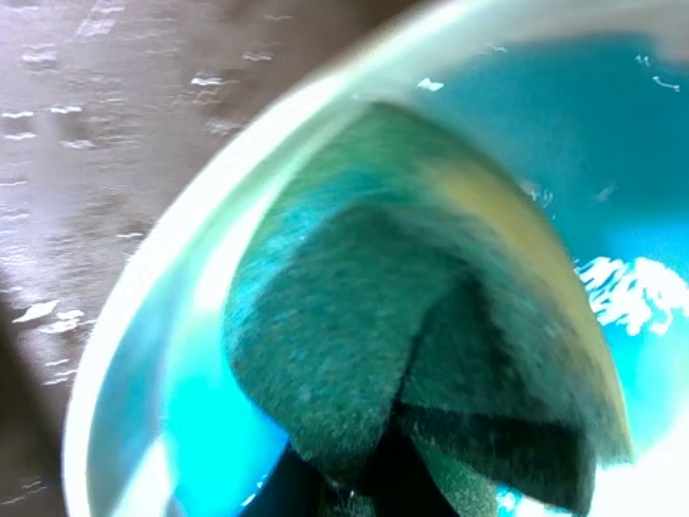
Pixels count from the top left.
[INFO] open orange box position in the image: Can't see any open orange box.
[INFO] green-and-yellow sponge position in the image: (427, 361)
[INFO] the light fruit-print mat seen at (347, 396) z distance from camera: Not found.
